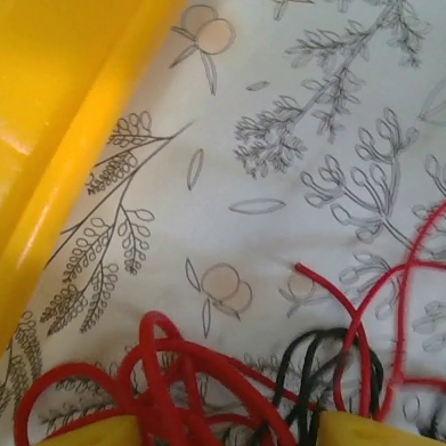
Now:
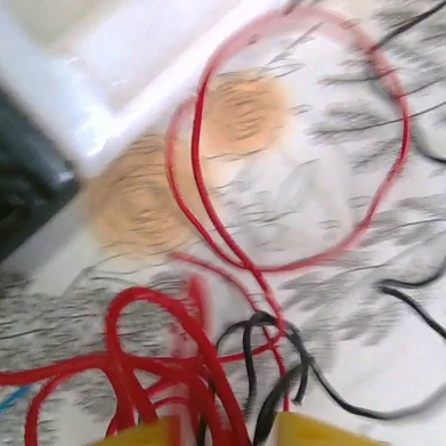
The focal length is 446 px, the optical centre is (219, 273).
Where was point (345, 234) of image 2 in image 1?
out of view
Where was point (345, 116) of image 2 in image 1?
out of view
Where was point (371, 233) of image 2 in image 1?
out of view
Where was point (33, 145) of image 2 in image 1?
out of view
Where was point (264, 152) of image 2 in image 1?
out of view
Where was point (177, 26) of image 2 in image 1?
out of view
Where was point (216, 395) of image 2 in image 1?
moved
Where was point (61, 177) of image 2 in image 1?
out of view
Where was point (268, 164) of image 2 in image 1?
out of view
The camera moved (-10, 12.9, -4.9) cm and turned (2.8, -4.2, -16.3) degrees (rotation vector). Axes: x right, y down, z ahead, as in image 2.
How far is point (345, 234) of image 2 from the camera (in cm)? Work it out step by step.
Same point in image 1: out of view, so can't triangulate
Estimated depth ≈ 14.4 cm
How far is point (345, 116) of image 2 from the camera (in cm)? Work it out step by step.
Same point in image 1: out of view, so can't triangulate
Estimated depth ≈ 14.9 cm
